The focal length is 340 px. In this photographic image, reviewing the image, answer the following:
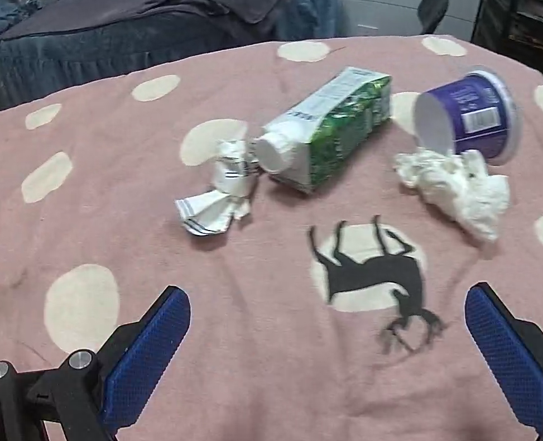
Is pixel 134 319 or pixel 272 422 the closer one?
pixel 272 422

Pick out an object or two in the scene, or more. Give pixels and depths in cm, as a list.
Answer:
- crumpled wrapper [221, 195]: 24.2 cm
- tipped purple cup [473, 114]: 21.1 cm
- pink spotted cloth [272, 402]: 15.5 cm
- green carton [333, 128]: 23.1 cm
- white tissue wad [461, 189]: 19.8 cm

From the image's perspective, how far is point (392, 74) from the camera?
0.347m

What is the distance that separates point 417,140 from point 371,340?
0.192 metres

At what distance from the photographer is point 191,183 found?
0.903ft

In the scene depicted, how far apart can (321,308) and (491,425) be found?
0.373 ft

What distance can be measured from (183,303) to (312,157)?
0.144 m

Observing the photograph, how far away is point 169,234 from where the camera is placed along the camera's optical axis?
24.4 centimetres

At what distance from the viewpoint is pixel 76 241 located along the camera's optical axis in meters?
0.253

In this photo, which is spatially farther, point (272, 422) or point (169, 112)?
point (169, 112)

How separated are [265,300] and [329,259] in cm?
4.7

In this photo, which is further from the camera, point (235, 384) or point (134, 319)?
point (134, 319)

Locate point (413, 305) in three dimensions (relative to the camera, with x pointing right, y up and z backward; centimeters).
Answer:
(7.4, -4.7, -16.8)

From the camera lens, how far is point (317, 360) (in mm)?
164

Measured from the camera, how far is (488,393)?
0.427ft

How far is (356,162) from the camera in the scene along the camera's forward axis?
261mm

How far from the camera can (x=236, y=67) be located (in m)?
0.401

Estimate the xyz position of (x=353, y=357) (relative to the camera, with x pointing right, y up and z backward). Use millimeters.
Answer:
(38, -69, -157)
